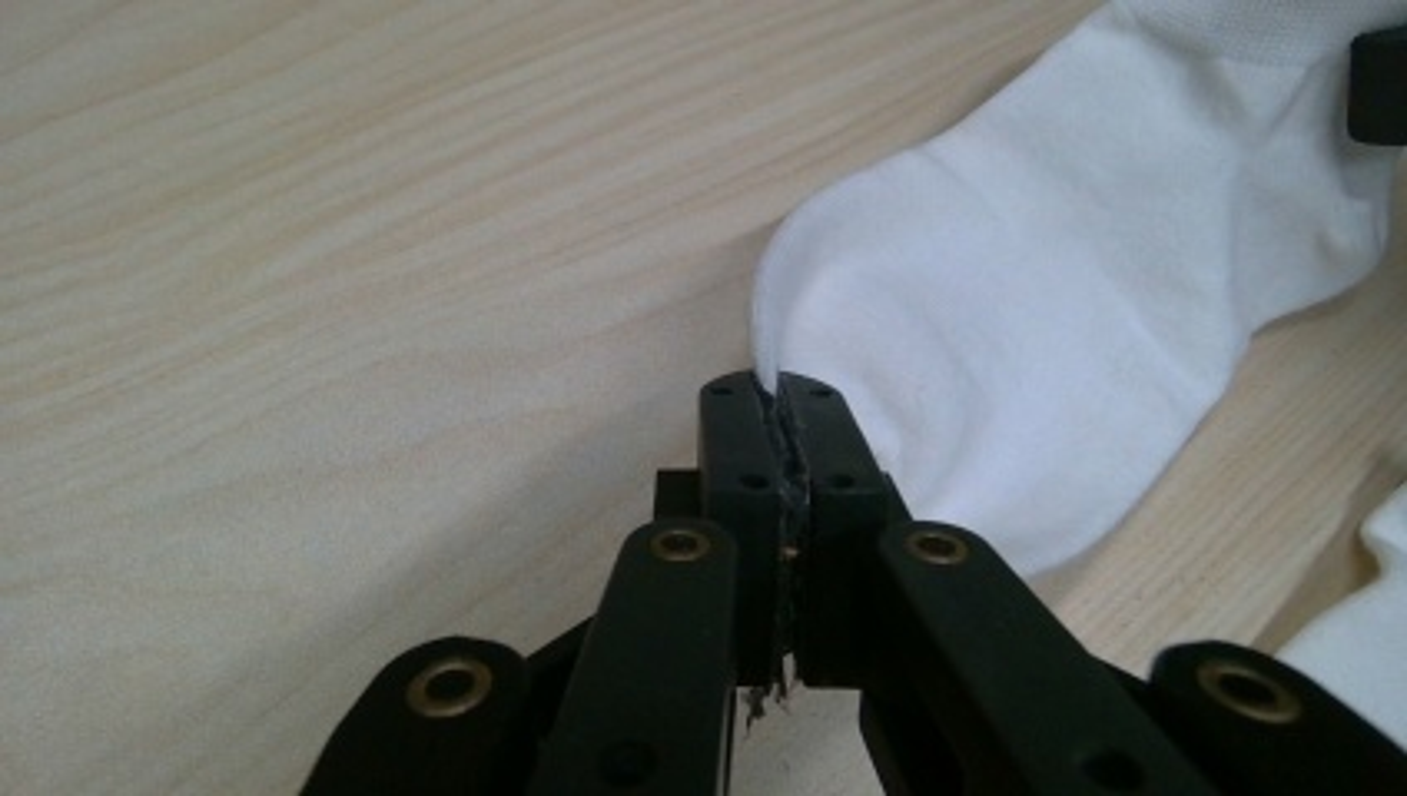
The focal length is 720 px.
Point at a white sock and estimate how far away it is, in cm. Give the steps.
Location: (1023, 286)
Edges: (992, 100), (1244, 351)
Apparent size = √((1244 − 992)² + (351 − 100)²) = 356 px
Real size ≈ 8.1 cm
Depth = focal length × real size / apparent size = 720 × 8.1 / 356 = 16.4 cm
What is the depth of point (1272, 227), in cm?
16.8
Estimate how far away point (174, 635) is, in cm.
10.8
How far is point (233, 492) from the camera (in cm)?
11.8
